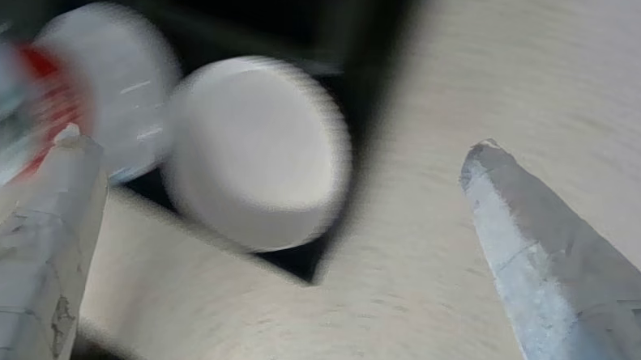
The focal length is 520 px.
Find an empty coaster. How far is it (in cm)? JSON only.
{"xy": [257, 153], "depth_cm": 27.8}
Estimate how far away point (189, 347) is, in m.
0.347
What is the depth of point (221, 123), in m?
0.278
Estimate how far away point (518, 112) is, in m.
0.227
